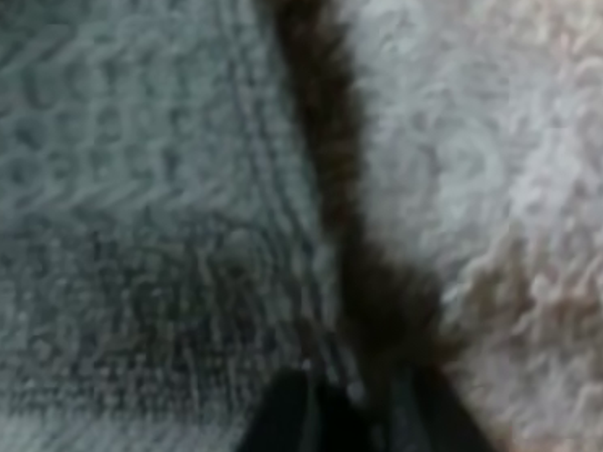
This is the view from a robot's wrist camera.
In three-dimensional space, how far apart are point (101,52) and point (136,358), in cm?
Roughly 4 centimeters.

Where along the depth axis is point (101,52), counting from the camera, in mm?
Close to 122 millimeters.

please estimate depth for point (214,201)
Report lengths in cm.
I'd say 12 centimeters.

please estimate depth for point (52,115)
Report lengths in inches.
Maybe 5 inches.

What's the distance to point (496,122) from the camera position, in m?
0.11 meters from the camera.

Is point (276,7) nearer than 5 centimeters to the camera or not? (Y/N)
N.

